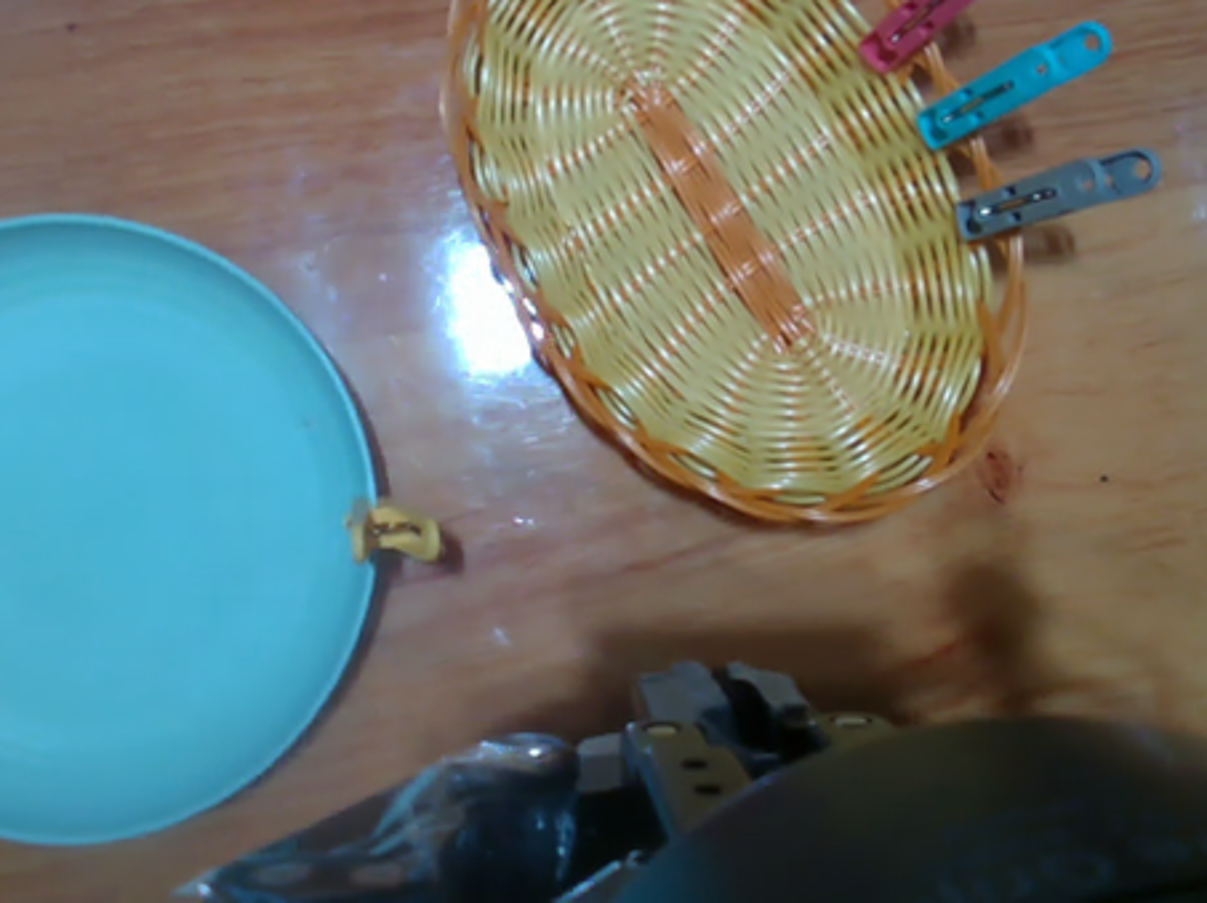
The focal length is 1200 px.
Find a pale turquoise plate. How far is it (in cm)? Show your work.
Position in the image: (65, 467)
Opposite edges: (63, 217), (63, 843)
Apparent span = 843 - 217 = 626 px
True span: about 19.9 cm
Distance from the camera = focal length * true span / apparent span = 1200 * 19.9 / 626 = 38.1 cm
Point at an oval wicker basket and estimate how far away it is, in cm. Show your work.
Position in the image: (774, 326)
Opposite edges: (483, 233), (957, 233)
Apparent span = 957 - 483 = 474 px
True span: about 14.7 cm
Distance from the camera = focal length * true span / apparent span = 1200 * 14.7 / 474 = 37.2 cm
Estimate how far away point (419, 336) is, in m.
0.407
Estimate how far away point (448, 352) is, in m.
0.407
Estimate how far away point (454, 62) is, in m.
0.367
